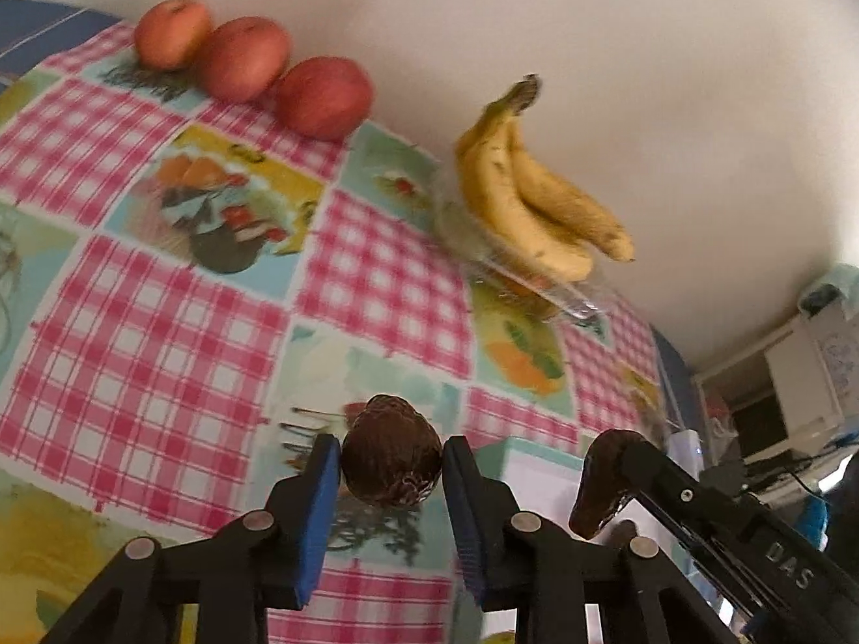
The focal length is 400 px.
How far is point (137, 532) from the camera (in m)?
0.131
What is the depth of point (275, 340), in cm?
20.6
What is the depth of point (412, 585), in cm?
18.5
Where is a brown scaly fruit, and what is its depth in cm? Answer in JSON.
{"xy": [392, 450], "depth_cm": 10.8}
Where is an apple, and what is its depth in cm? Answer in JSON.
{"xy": [243, 56], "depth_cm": 23.4}
